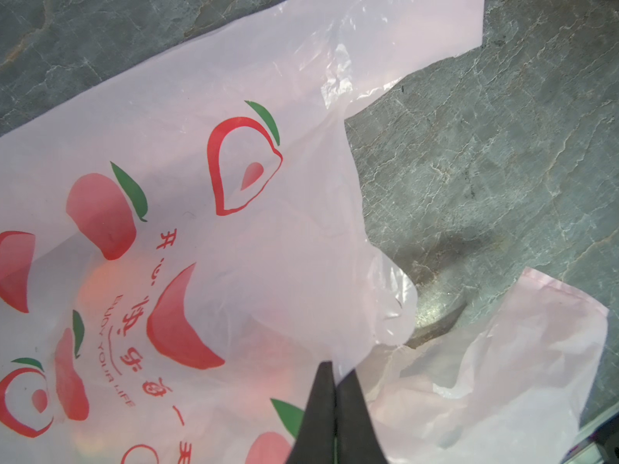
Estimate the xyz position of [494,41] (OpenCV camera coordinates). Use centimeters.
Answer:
(18.4, -17.7, 24.3)

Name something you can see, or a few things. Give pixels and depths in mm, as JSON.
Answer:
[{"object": "pale-pink plastic bag", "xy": [195, 201], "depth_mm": 243}]

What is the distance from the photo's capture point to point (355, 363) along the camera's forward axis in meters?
0.240

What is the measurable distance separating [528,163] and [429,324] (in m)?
0.178

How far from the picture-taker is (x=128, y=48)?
0.776ft

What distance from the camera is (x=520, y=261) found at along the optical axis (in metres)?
0.240

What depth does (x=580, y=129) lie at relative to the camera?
9.59 inches

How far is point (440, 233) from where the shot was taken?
0.239 m

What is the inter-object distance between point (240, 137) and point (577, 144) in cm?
33.4

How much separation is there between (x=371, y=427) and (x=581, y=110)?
0.356 metres

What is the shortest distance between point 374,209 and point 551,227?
18.1cm

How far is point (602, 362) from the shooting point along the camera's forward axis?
23.7cm

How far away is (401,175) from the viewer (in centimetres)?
23.9

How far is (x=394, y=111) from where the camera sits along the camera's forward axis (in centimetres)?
24.0

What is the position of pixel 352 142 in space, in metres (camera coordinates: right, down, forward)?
(0.041, -0.078, 0.239)
